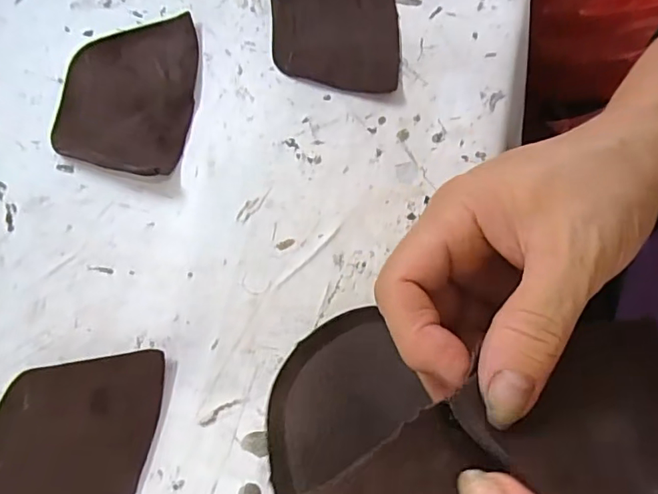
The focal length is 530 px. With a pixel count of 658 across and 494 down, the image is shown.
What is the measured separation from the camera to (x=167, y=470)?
25.2cm

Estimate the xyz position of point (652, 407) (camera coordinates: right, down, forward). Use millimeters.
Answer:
(118, 58, 181)

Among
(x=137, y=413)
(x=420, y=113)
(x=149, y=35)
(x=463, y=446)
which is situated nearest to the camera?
(x=463, y=446)

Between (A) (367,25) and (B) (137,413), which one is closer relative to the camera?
(B) (137,413)

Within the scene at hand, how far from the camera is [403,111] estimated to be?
0.290 m

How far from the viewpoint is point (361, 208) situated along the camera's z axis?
0.277m

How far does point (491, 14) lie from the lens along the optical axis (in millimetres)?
302

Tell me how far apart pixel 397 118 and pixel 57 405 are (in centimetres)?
21.5

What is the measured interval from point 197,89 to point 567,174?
0.722 feet

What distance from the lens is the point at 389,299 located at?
171mm

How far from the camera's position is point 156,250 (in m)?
0.285

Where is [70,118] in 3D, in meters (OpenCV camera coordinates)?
(-0.138, -0.070, 0.307)

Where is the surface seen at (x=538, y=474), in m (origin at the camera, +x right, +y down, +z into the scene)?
(0.062, 0.066, 0.151)

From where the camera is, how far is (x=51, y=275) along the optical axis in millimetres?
290

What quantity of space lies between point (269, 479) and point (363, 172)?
0.505 feet

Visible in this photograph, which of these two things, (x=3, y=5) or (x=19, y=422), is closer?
(x=19, y=422)

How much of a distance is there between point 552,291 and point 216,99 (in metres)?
0.225

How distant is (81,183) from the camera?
0.303 meters

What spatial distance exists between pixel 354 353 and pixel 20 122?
233 millimetres

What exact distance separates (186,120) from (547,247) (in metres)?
0.219

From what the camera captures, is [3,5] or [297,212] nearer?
[297,212]

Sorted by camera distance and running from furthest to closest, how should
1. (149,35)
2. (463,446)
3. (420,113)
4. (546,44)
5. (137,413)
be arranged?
(546,44)
(149,35)
(420,113)
(137,413)
(463,446)

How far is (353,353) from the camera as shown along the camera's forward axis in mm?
236
